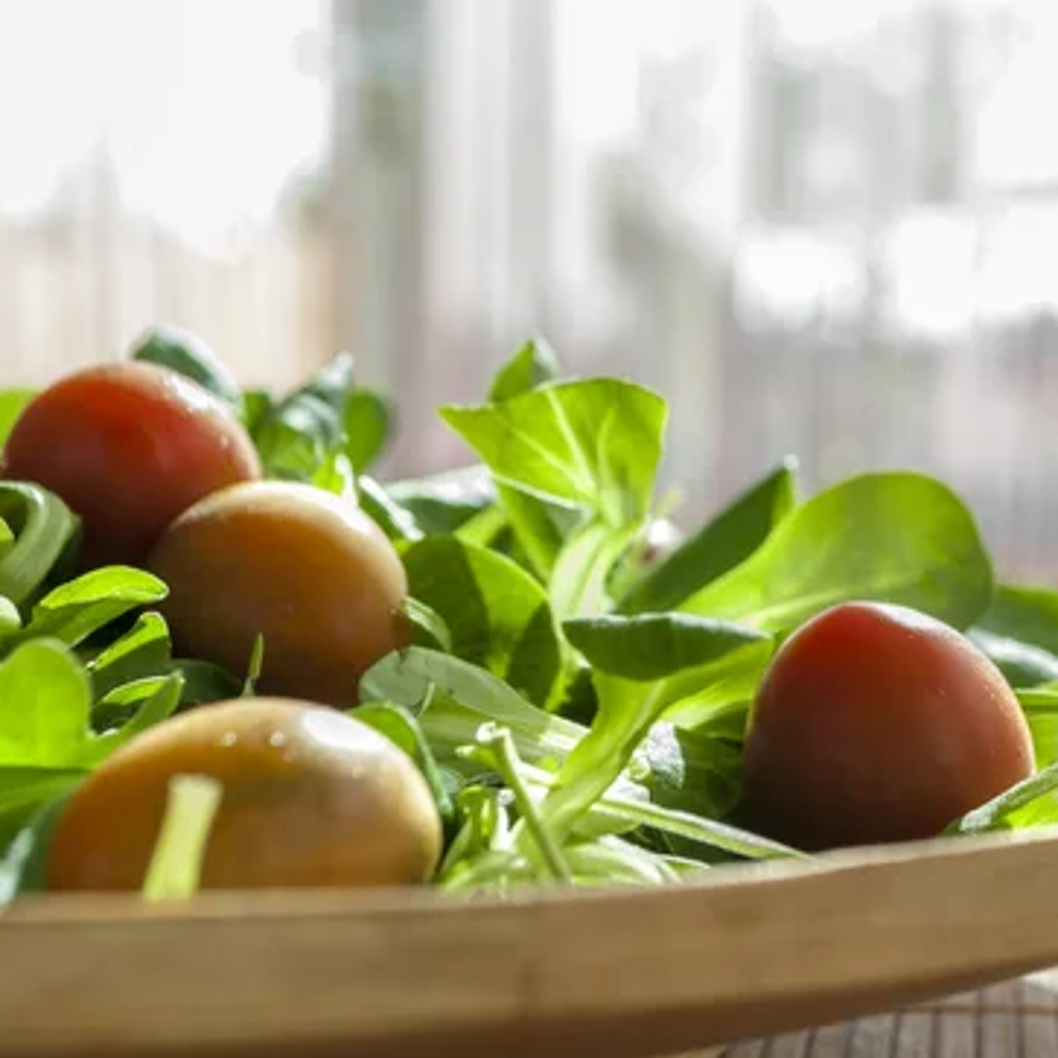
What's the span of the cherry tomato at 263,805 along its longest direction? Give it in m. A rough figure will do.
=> 0.03
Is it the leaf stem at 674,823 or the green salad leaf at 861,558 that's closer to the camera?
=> leaf stem
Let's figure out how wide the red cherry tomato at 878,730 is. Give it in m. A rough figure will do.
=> 0.03
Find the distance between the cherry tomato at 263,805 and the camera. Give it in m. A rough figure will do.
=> 0.26
